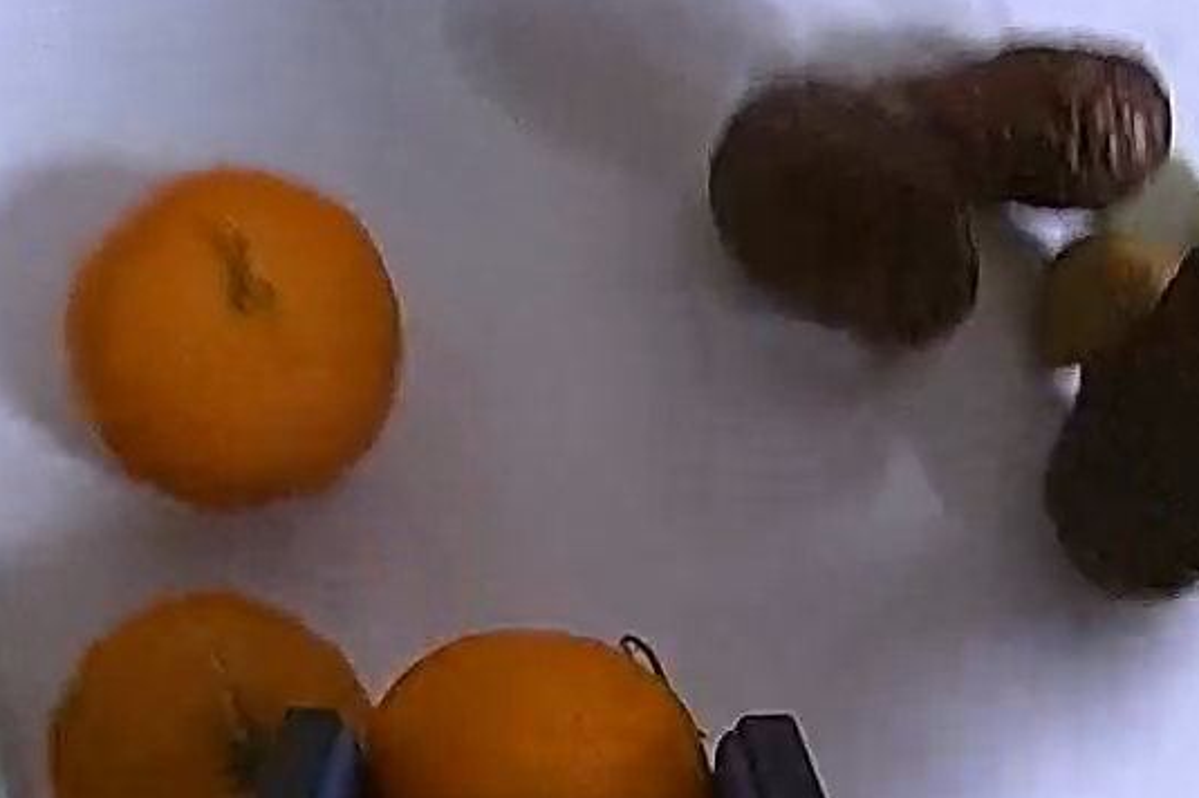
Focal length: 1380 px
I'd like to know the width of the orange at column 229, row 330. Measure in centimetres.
4 cm.
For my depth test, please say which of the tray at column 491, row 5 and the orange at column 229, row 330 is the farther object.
The tray.
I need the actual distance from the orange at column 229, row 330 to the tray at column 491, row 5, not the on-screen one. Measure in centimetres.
8 cm.
